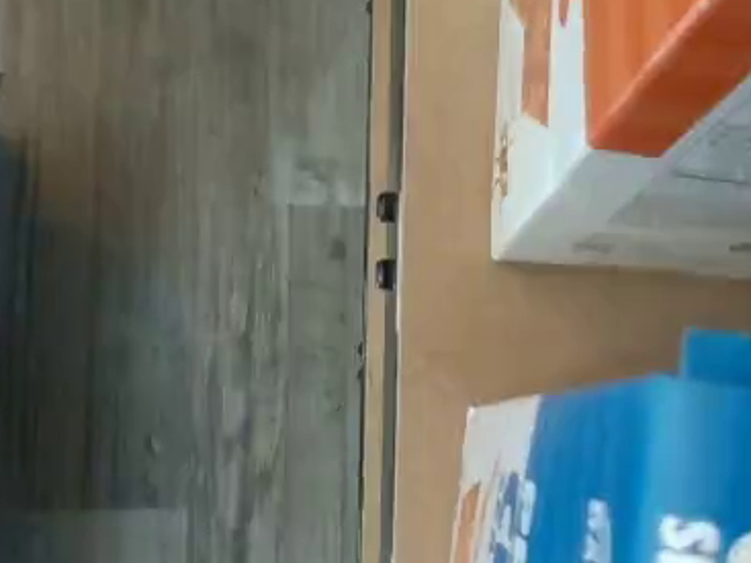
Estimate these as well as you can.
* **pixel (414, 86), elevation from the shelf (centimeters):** 0
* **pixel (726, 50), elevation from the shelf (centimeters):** 18
